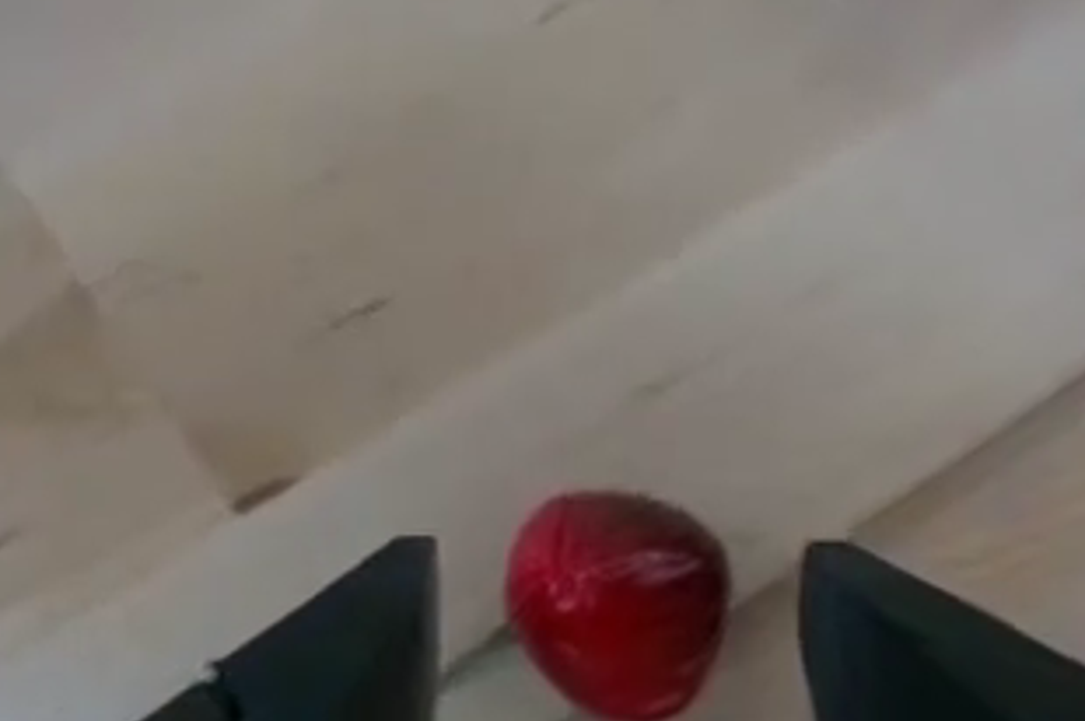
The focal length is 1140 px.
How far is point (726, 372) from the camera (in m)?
0.120
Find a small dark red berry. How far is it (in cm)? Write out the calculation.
Location: (617, 600)
Edges: (504, 567), (720, 639)
Apparent span = sqrt((720 - 504)**2 + (639 - 567)**2) = 228 px
Physical span ~ 2.4 cm
Distance from the camera = focal length * physical span / apparent span = 1140 * 2.4 / 228 = 12.0 cm
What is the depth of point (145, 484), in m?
0.119
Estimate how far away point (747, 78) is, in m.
0.115
